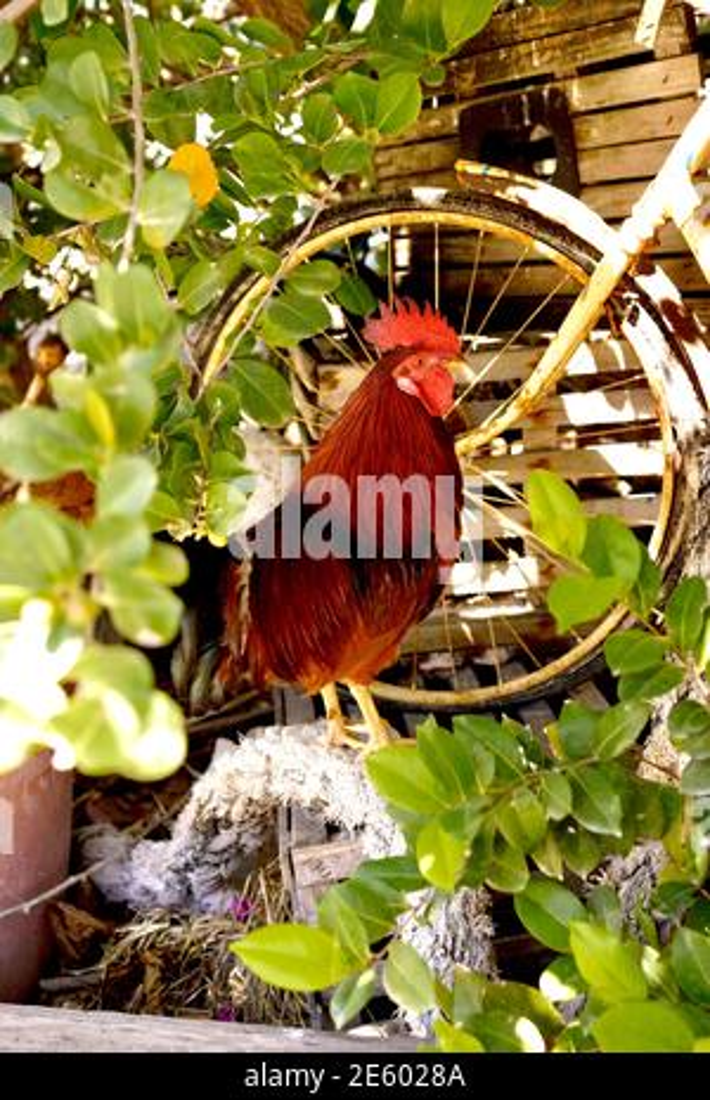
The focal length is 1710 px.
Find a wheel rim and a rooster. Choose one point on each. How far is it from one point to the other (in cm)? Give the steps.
Wheel rim: at (500, 353), depth ≈ 214.2 cm
Rooster: at (365, 528), depth ≈ 191.8 cm
Difference in the image plane ≈ 28.0 cm
Depth difference = 214.2 - 191.8 = 22.4 cm
Distance = sqrt(difference in the image plane^2 + depth difference^2) = sqrt(28.0^2 + 22.4^2) = 35.9 cm
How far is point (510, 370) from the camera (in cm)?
214.9
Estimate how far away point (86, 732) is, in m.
1.10
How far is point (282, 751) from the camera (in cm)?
203.3
